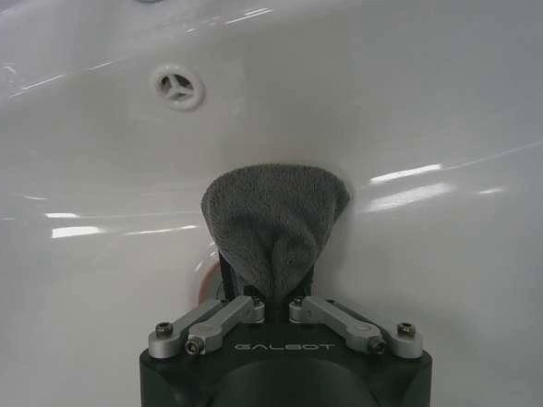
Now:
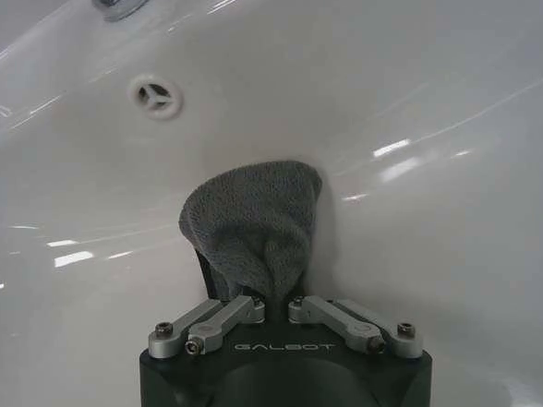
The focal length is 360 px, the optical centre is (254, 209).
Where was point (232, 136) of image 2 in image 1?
[249, 136]
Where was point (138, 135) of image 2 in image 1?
[154, 121]
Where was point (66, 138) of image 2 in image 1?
[78, 114]
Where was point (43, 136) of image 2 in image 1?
[55, 108]
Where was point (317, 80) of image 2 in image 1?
[342, 98]
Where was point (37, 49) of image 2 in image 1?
[55, 15]
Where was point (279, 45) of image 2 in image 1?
[311, 59]
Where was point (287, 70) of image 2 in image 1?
[315, 83]
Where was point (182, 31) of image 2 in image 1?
[216, 28]
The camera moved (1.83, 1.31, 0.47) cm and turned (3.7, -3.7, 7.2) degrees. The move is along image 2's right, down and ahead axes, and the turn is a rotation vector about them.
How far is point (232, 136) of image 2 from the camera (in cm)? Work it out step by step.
Match in image 1: (249, 136)
Lens distortion: small
With the camera's turn undone = (249, 136) rotated by (-3.7, 3.7, -7.2) degrees = (265, 160)
Parallax in x = 265 − 232 = 33 px
Pixels from centre = 265 − 254 = 11 px
Depth = (focal length × move right − pixels from centre × move ahead) ÷ parallax = (360 × 1.83 − 11 × 0.47) ÷ 33 = (658.8 − 5.17) ÷ 33 = 653.63 ÷ 33 = 19.8 cm
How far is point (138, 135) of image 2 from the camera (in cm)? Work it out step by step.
Match in image 1: (154, 121)
Lens distortion: small
With the camera's turn undone = (154, 121) rotated by (-3.7, 3.7, -7.2) degrees = (171, 158)
Parallax in x = 171 − 138 = 33 px
Pixels from centre = 171 − 254 = -83 px
Depth = (focal length × move right − pixels from centre × move ahead) ÷ parallax = (360 × 1.83 − (-83) × 0.47) ÷ 33 = (658.8 − (-39.01)) ÷ 33 = 697.81 ÷ 33 = 21.1 cm
